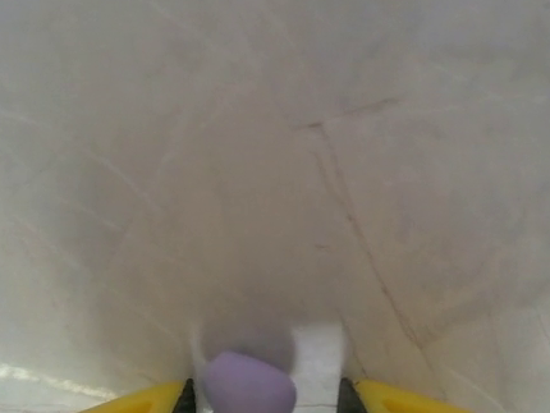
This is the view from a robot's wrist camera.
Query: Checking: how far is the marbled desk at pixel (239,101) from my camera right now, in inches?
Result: Approx. 2.8 inches
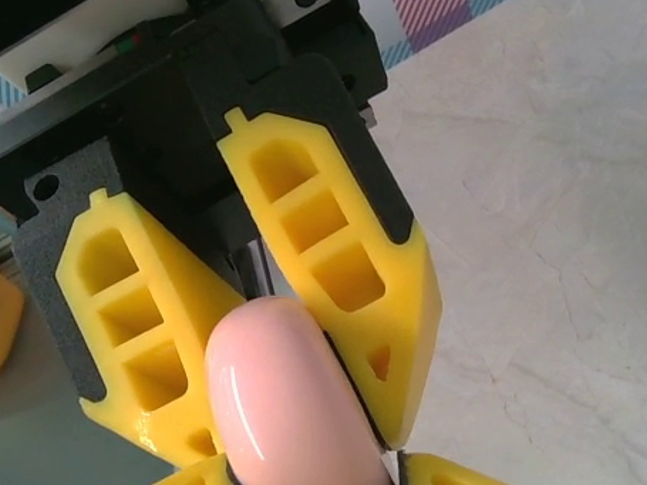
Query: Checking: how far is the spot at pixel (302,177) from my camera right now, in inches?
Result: Approx. 4.2 inches
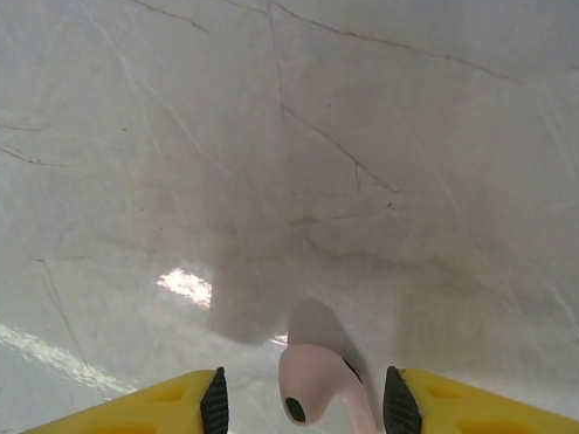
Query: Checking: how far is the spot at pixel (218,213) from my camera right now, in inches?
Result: Approx. 3.8 inches
